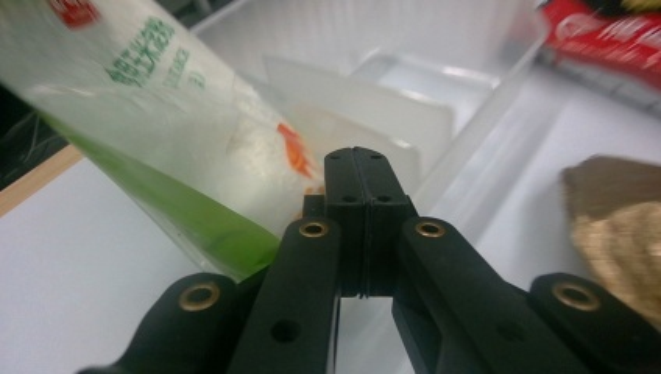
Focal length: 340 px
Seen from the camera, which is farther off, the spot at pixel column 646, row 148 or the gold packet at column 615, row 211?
spot at pixel column 646, row 148
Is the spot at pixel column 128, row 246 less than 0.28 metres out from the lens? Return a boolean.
true
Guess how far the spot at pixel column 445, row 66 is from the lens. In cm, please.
27.0
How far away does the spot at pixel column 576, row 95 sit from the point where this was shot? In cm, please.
23.2
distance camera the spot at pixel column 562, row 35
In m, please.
0.228
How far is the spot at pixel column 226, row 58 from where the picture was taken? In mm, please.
196
